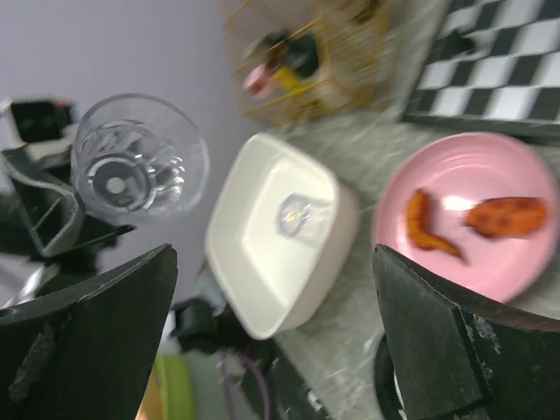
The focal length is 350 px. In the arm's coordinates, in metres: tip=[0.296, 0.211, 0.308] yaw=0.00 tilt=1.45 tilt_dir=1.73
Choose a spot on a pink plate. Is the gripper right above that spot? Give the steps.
Pink plate: pixel (467, 168)
Where the gripper would land: (538, 322)
Error right in the picture ≈ -0.019 m
Error up in the picture ≈ 0.173 m
Picture right, in the arm's axes = (cos(yaw), sin(yaw)) = (cos(0.00), sin(0.00)) = (1.000, 0.000)
Picture up, in the arm's axes = (-sin(yaw), cos(yaw)) = (0.000, 1.000)
Move = error right · picture right + error up · picture up = -0.019 · (1.000, 0.000) + 0.173 · (0.000, 1.000) = (-0.019, 0.173) m
Target = tip + move = (0.296, 0.211) + (-0.019, 0.173) = (0.277, 0.384) m
Length of the move = √((-0.019)² + 0.173²) = 0.174 m
Lined up (within 0.02 m)? 0.174 ≥ 0.02, so no
